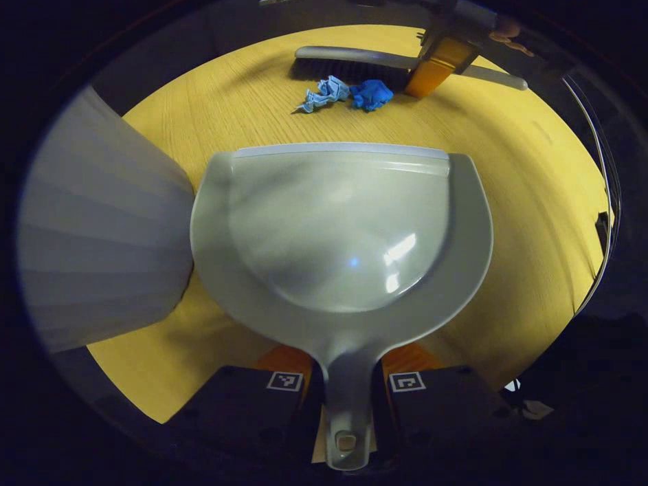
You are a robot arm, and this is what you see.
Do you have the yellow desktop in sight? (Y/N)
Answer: Y
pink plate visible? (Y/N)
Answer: N
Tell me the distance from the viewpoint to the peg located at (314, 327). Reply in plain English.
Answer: I can't find the peg in this picture.
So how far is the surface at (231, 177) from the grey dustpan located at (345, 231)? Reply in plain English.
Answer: They're about 0.102 m apart.
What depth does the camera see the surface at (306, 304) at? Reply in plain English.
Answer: Depth: 0.147 m.
